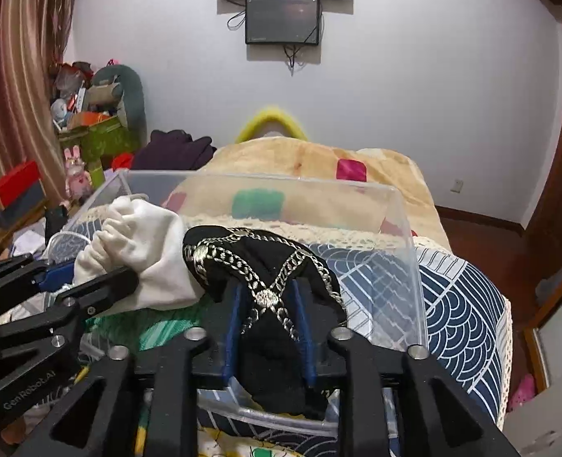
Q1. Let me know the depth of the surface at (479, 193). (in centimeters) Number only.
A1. 141.6

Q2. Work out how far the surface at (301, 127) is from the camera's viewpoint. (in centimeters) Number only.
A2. 142.0

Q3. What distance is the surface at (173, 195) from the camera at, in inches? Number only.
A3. 8.5

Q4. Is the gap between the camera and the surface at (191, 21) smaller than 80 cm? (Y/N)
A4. N.

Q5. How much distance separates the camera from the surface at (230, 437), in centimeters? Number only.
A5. 11.6

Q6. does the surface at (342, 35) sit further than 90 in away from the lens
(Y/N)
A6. N.

